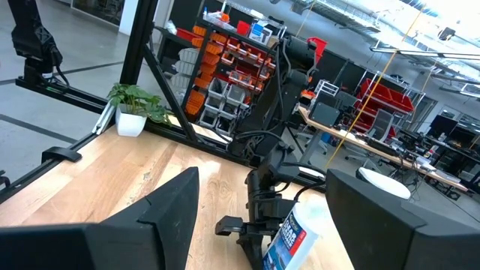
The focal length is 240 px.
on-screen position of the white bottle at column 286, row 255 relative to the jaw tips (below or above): below
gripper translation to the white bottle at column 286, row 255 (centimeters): 6 to the right; 24 down; 19 forward
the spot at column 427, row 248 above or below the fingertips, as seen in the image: below
